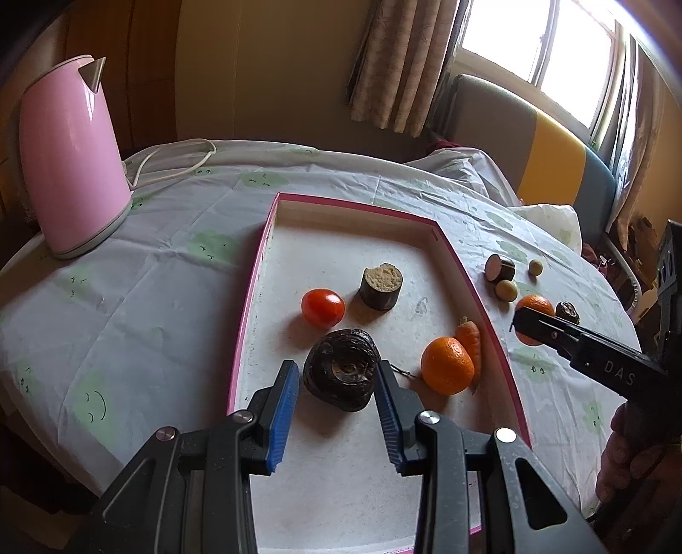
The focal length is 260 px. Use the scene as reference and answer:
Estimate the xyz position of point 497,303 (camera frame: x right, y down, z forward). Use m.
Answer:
(0.186, 0.007, 0.259)

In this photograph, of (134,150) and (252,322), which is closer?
(252,322)

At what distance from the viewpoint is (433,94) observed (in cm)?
77.8

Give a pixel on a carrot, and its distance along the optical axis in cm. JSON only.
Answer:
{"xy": [471, 341], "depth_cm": 19.1}

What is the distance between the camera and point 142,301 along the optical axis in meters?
0.18

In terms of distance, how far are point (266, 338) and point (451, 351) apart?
0.12 meters

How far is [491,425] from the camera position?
15.9 centimetres

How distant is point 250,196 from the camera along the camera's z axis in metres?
0.30

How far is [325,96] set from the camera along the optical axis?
0.96m

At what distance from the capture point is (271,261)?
0.744 feet

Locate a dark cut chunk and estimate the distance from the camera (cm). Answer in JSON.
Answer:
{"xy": [380, 288], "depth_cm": 19.9}

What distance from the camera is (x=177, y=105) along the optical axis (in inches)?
40.77

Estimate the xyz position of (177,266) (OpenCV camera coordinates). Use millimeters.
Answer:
(-144, -28, 208)

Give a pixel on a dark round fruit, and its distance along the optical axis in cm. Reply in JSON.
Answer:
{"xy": [342, 375], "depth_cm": 14.4}

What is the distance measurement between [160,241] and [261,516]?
0.26m

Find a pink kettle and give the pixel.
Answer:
(68, 158)

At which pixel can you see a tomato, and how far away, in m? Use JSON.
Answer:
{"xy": [323, 308], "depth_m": 0.176}

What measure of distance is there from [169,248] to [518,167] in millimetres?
1244

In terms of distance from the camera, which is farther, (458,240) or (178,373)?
(458,240)

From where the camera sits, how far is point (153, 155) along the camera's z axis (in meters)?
0.37

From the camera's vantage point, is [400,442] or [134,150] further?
[134,150]

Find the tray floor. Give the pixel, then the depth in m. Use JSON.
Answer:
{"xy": [341, 469], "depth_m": 0.128}

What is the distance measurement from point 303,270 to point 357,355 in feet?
0.34
